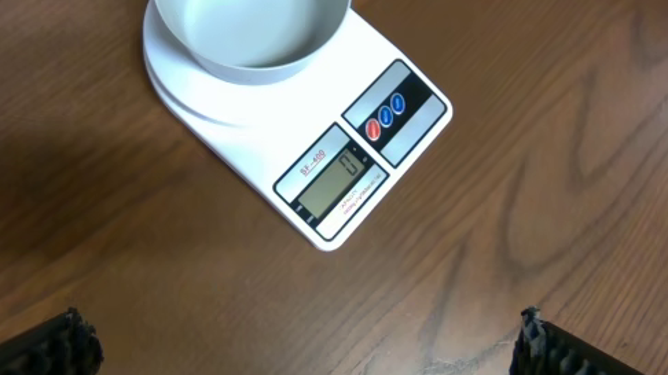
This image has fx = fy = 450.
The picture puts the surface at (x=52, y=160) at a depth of 30.2 cm.
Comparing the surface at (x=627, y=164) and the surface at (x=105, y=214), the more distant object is the surface at (x=627, y=164).
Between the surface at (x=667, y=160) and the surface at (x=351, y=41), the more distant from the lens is the surface at (x=667, y=160).
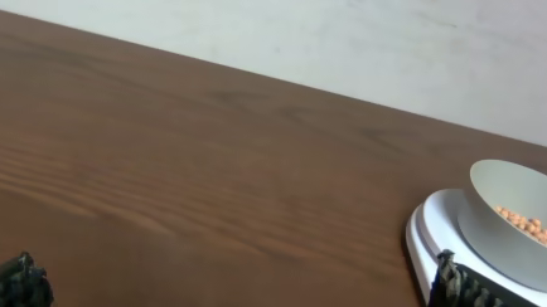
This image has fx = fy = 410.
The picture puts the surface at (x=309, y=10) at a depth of 56.8 cm.
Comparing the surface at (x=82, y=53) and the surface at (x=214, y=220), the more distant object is the surface at (x=82, y=53).
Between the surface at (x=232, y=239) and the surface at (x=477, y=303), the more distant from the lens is the surface at (x=232, y=239).
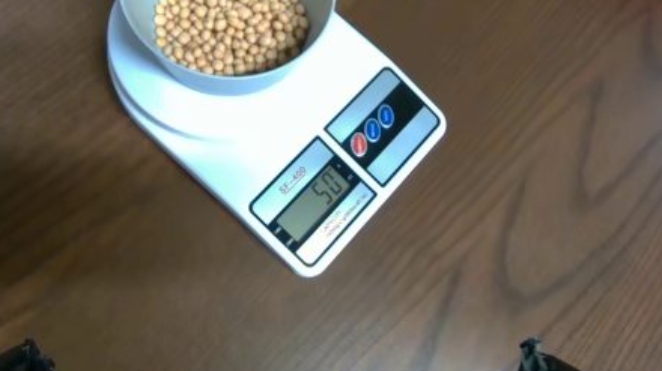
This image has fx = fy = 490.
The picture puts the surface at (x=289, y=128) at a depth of 31.9 cm.
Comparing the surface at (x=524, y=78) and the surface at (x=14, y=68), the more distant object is the surface at (x=524, y=78).
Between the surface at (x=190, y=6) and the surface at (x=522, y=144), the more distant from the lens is the surface at (x=522, y=144).
